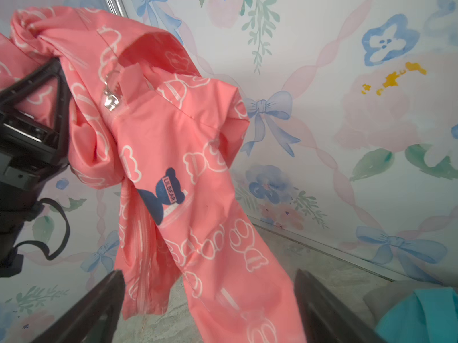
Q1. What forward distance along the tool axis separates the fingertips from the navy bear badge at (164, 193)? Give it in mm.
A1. About 77 mm

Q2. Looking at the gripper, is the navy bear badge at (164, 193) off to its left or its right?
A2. Left

